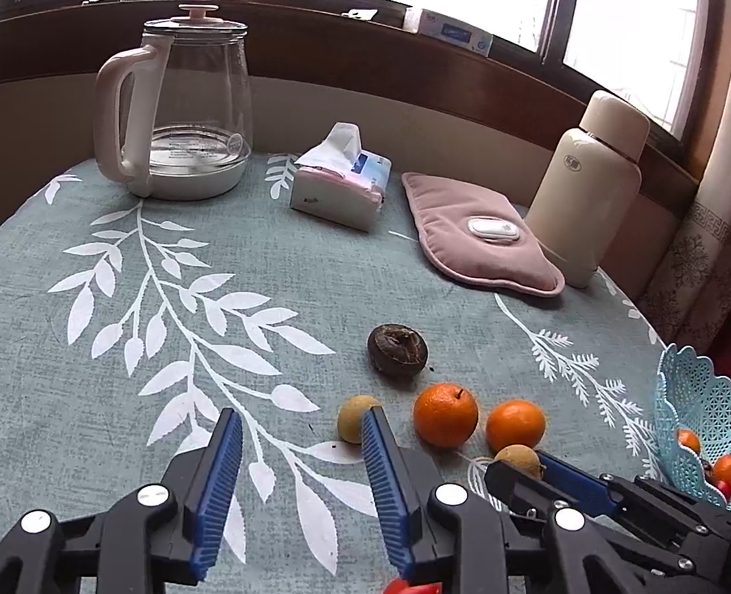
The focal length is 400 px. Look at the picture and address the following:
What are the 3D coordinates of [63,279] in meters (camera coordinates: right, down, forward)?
(-0.219, -0.016, 0.236)

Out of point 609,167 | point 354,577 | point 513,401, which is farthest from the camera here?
point 609,167

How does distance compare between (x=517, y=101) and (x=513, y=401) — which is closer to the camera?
(x=513, y=401)

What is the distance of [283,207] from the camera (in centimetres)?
41.7

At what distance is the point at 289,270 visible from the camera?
1.061 feet

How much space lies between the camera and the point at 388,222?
459mm

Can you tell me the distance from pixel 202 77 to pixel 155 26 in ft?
0.249

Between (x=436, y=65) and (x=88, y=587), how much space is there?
27.34 inches

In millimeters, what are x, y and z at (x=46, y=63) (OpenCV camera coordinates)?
(-467, -376, 396)

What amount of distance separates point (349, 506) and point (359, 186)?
0.303 m

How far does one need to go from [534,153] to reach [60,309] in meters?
0.743

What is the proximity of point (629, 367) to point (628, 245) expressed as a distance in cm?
63.9

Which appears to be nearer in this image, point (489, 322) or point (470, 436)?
point (470, 436)

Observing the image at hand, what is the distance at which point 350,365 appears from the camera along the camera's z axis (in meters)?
0.268

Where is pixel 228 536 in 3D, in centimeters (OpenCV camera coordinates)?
(-6.0, 11.1, 15.5)

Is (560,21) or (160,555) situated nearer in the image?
(160,555)

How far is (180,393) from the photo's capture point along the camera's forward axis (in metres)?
0.205

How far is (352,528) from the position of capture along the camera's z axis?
0.583 ft

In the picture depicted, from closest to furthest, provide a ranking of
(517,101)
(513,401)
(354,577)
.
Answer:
1. (354,577)
2. (513,401)
3. (517,101)

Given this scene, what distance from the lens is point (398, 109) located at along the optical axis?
58.5 centimetres

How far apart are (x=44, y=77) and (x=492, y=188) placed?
0.784 metres

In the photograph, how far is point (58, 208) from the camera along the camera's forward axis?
0.295m

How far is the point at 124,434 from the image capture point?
0.574 feet
